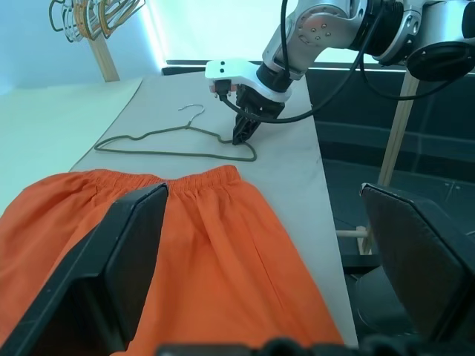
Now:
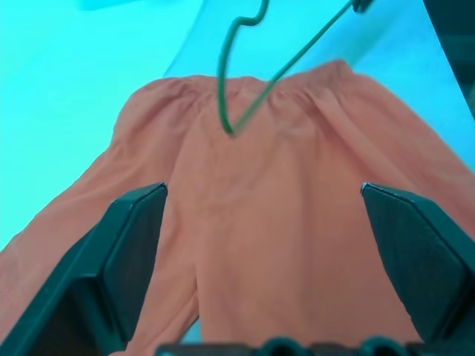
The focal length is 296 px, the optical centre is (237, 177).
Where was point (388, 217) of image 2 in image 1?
on the gripper
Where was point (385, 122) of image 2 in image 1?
[256, 230]
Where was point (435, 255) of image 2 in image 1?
on the gripper
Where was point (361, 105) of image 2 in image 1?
[239, 211]
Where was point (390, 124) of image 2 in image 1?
[259, 232]
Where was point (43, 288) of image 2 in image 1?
on the gripper
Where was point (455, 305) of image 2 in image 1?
on the gripper
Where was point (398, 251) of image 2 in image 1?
on the gripper
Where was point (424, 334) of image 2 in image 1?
on the gripper
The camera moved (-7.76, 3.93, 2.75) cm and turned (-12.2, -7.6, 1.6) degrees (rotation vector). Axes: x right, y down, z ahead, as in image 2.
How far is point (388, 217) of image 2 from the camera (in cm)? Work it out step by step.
In image 1: it moves with the camera, so can't triangulate
Estimated depth ≈ 9.0 cm
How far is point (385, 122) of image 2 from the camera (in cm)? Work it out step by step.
In image 1: (256, 230)
Lens distortion: small
With the camera's turn undone = (256, 230) rotated by (12.2, 7.6, -1.6) degrees = (296, 166)
Parallax in x = 296 − 385 = -89 px
Pixels from centre = 296 − 237 = 59 px
Depth = (focal length × move right − pixels from centre × move ahead) / parallax = (296 × (-7.76) − 59 × 2.75) / (-89) = (-2296.96 − 162.25) / (-89) = -2459.21 / (-89) = 27.6 cm
